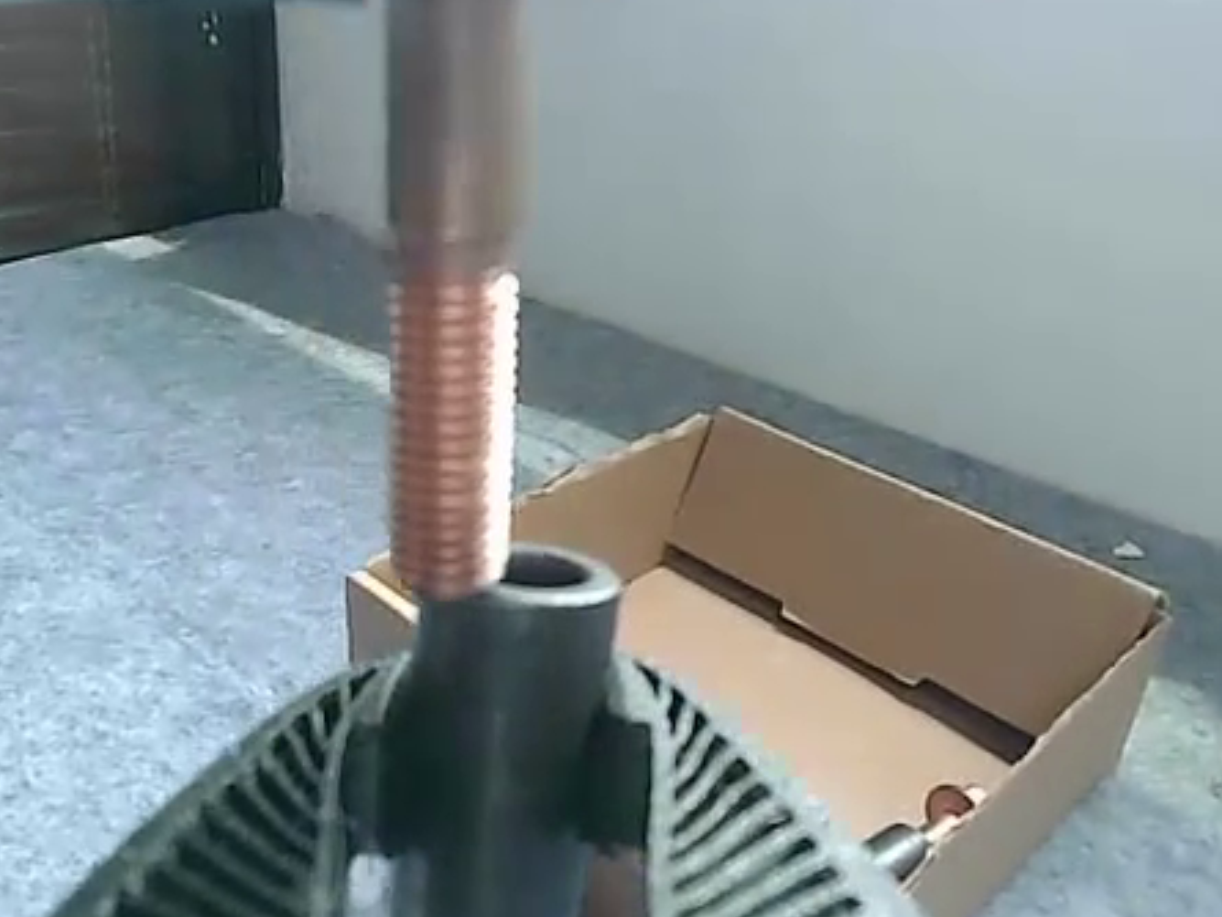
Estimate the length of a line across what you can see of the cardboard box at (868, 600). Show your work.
Actual size: about 16.0 cm
Opposite edges: (673, 429), (1086, 791)
Size in pixels = sqrt((1086 - 673)^2 + (791 - 429)^2) = 549 px
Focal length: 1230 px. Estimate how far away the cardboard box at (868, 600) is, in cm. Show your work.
Depth = focal length * actual size / size in pixels = 1230 * 16.0 / 549 = 35.8 cm
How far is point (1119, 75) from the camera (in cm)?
42.7
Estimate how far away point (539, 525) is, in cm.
36.3
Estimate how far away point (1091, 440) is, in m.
0.474
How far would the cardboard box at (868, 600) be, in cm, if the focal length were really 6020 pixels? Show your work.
Depth = focal length * actual size / size in pixels = 6020 * 16.0 / 549 = 175.4 cm
